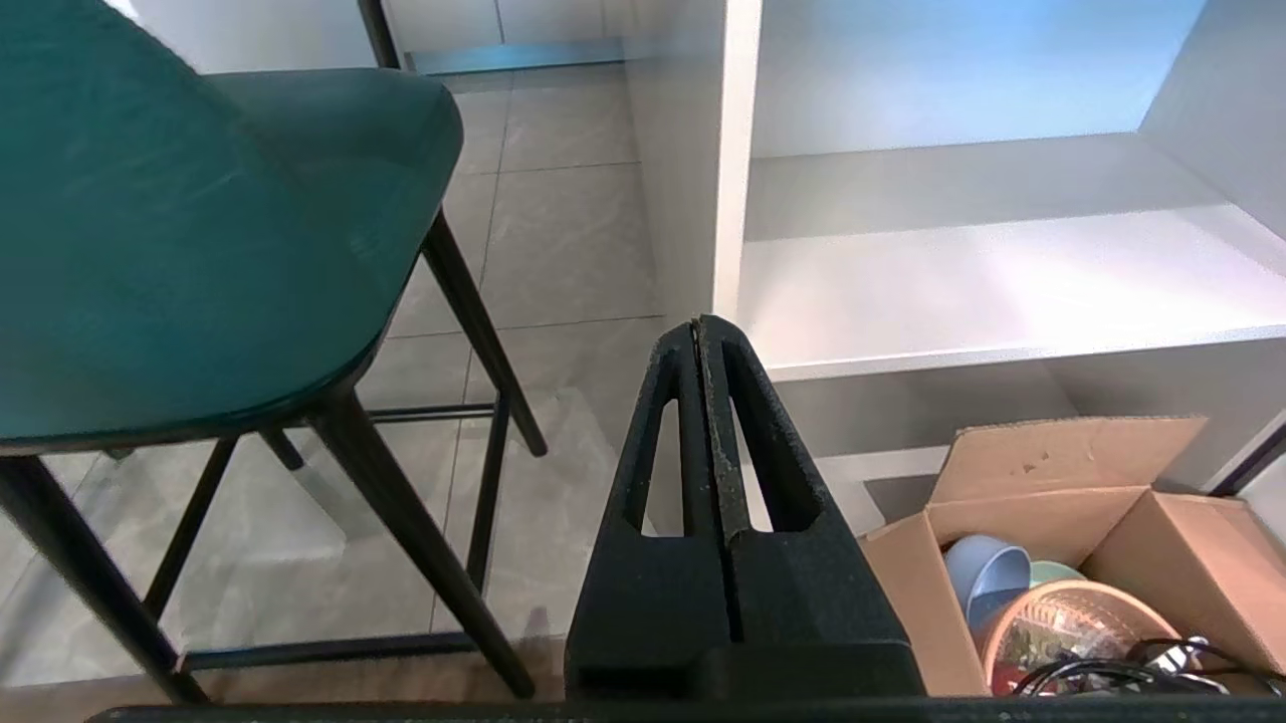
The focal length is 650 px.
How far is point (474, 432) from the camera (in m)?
1.062
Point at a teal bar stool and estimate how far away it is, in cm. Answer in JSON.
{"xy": [221, 199], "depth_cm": 30.3}
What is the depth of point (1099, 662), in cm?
64.0
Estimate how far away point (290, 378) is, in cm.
39.6
